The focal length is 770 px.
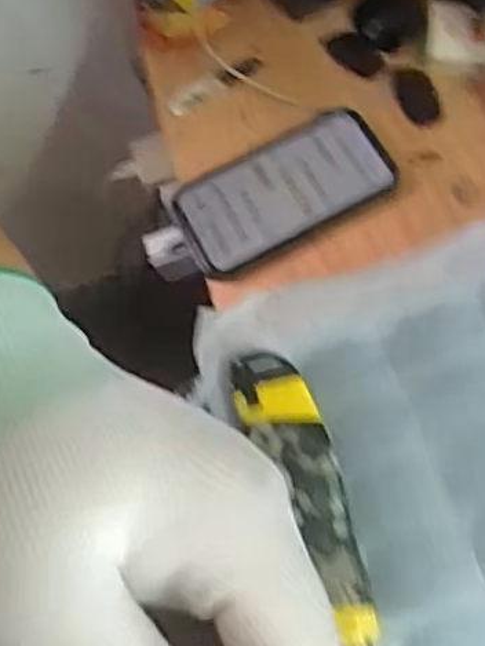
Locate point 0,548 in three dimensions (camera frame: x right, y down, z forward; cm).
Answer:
(-5.2, 4.8, 18.2)

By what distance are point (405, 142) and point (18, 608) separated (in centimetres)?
49.0

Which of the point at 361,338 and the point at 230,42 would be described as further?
the point at 230,42

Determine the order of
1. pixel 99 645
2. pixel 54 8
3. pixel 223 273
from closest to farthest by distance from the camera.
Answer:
pixel 99 645 → pixel 223 273 → pixel 54 8

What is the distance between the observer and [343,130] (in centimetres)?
58.5

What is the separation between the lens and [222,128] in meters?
0.610

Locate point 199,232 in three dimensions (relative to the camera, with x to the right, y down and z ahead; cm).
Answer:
(-3.2, -6.8, 56.9)

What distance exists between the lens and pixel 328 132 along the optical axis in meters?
0.586

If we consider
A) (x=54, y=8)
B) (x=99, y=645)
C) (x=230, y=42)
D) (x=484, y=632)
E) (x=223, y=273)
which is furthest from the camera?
(x=54, y=8)

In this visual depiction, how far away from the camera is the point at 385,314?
42.8 centimetres

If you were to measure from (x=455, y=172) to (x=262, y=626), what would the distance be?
472mm

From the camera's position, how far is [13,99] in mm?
806

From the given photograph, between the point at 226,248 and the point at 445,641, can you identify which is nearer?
the point at 445,641

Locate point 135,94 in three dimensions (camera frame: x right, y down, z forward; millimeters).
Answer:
(-115, -246, 811)

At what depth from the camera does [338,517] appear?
40.1 centimetres

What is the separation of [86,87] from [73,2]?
0.131 metres

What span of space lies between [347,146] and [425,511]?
28.3 centimetres

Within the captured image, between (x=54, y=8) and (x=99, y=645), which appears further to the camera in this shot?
(x=54, y=8)

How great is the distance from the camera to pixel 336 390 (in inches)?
16.78

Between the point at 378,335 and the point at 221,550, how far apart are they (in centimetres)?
26.2

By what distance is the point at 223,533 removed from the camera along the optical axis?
183mm

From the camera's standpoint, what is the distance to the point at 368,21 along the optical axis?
63.9 centimetres

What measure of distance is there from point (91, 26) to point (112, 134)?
0.167 metres
